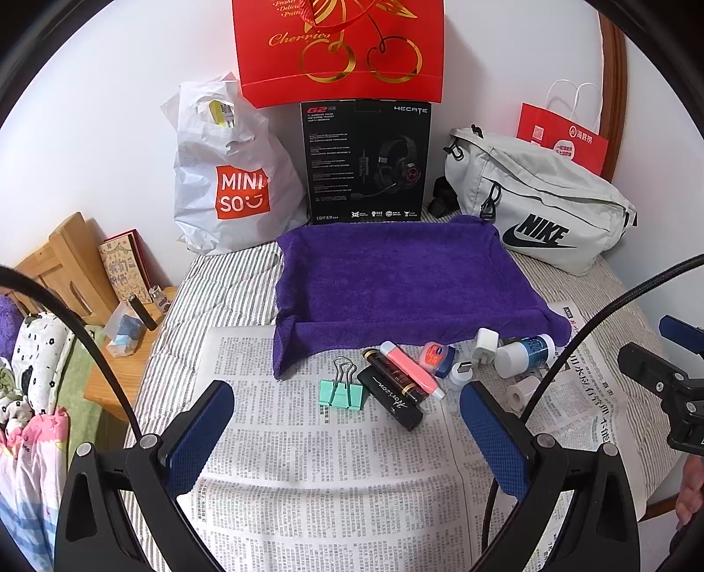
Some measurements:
- the white charger plug seen at 484,346 camera range: 26.5 centimetres
- the pink tube seen at 409,368 depth: 26.9 centimetres
- more distant: the black tube seen at 390,398 or the purple towel tray seen at 396,282: the purple towel tray
- estimated depth of the white-and-blue bottle seen at 522,352: 24.5 centimetres
- lens-to-Miniso bag seen at 229,176 distance: 34.2 centimetres
